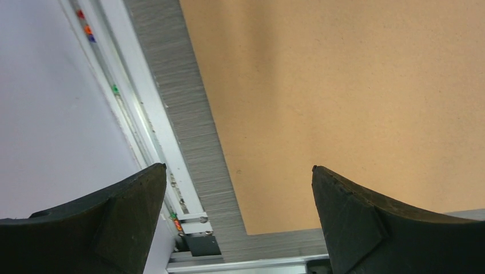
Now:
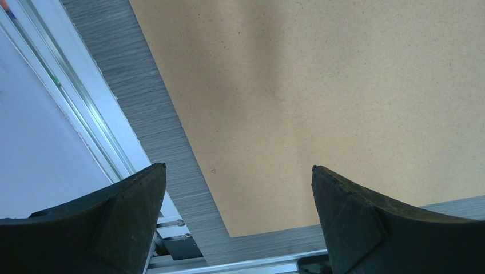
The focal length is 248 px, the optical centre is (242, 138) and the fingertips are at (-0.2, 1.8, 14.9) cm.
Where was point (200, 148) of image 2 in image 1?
[229, 151]
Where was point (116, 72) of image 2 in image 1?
[169, 86]
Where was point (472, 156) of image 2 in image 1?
[468, 163]
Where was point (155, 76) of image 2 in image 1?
[200, 90]
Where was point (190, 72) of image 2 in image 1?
[228, 88]
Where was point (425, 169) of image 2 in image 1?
[425, 175]
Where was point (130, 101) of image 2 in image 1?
[176, 110]
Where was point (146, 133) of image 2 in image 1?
[186, 136]
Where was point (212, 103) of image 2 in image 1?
[243, 114]
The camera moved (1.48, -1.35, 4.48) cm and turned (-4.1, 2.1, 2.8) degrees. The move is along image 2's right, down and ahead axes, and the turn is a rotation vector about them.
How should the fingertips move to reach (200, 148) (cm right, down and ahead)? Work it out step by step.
Same point in image 1: (229, 151)
Lens distortion: small
Without the rotation = (229, 151) rotated by (4.1, -2.1, -2.8) degrees = (220, 134)
Parallax in x = 220 - 200 = 20 px
Pixels from centre = 220 - 242 = -22 px
Depth = (focal length × move right - pixels from centre × move ahead) / parallax = (248 × 1.48 - (-22) × 4.48) / 20 = (367.04 - (-98.56)) / 20 = 465.6 / 20 = 23.3 cm
Right of the camera = (x - centre x) × depth / focal length = (200 - 242) × 23.3 / 248 = -3.9 cm
Down from the camera = (y - centre y) × depth / focal length = (148 - 138) × 23.3 / 248 = 0.9 cm
From the fingertips = (right, down, depth) - fingertips = (-3.9, 0.9, 23.3) - (-0.2, 1.8, 14.9) = (-3.7, -0.9, 8.4) cm
If I closed now, would that point be between the fingertips? no
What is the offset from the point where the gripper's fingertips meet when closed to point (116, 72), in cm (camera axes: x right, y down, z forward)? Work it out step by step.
Same point in image 1: (169, 86)
Lens distortion: small
Without the rotation = (169, 86) rotated by (4.1, -2.1, -2.8) degrees = (155, 70)
Parallax in x = 155 - 116 = 39 px
Pixels from centre = 155 - 242 = -87 px
Depth = (focal length × move right - pixels from centre × move ahead) / parallax = (248 × 1.48 - (-87) × 4.48) / 39 = (367.04 - (-389.76)) / 39 = 756.8 / 39 = 19.4 cm
Right of the camera = (x - centre x) × depth / focal length = (116 - 242) × 19.4 / 248 = -9.9 cm
Down from the camera = (y - centre y) × depth / focal length = (72 - 138) × 19.4 / 248 = -5.2 cm
From the fingertips = (right, down, depth) - fingertips = (-9.9, -5.2, 19.4) - (-0.2, 1.8, 14.9) = (-9.7, -7.0, 4.5) cm
If I closed now, would that point be between the fingertips? no
